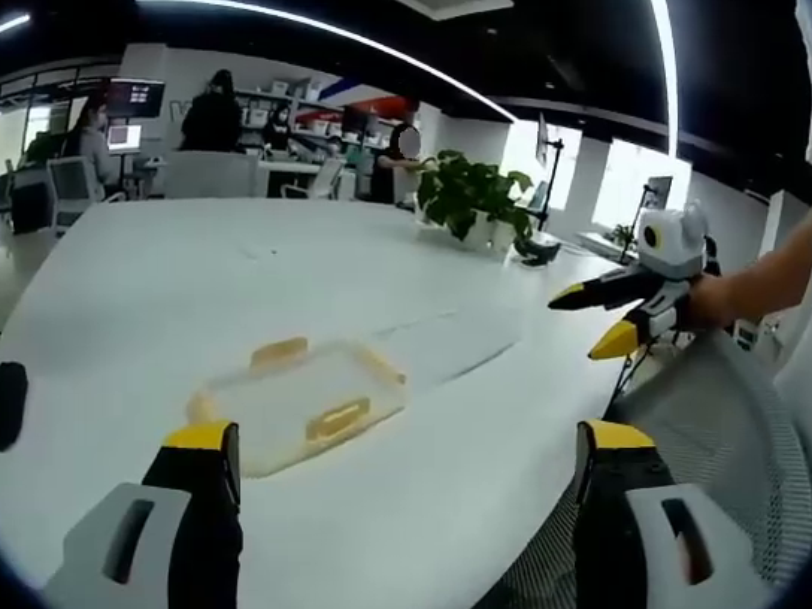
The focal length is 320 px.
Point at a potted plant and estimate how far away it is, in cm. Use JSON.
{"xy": [463, 196], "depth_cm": 87.9}
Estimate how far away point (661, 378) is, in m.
0.293
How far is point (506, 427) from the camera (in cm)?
27.8
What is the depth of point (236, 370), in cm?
26.1
